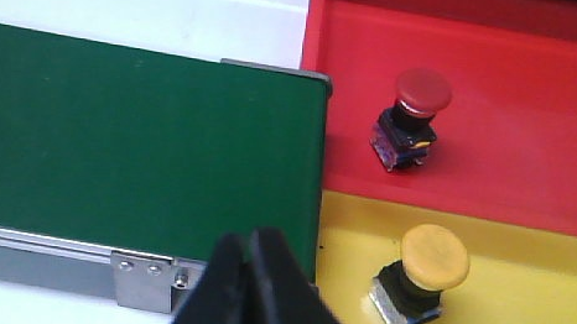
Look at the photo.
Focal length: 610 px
<question>width of the yellow button at (x=435, y=256)?</question>
<answer>around 36 millimetres</answer>
<question>Depth estimate for the yellow button at (x=435, y=256), please.</question>
<answer>around 336 millimetres</answer>
<question>Let me know the depth of the red tray at (x=539, y=149).</question>
<answer>around 489 millimetres</answer>
